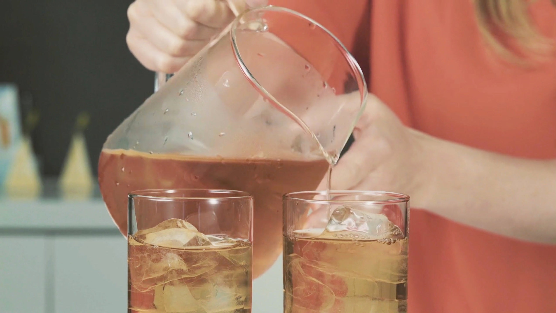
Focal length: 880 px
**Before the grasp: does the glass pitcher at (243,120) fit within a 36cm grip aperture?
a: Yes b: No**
a

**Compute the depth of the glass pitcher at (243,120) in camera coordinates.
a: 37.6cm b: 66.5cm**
b

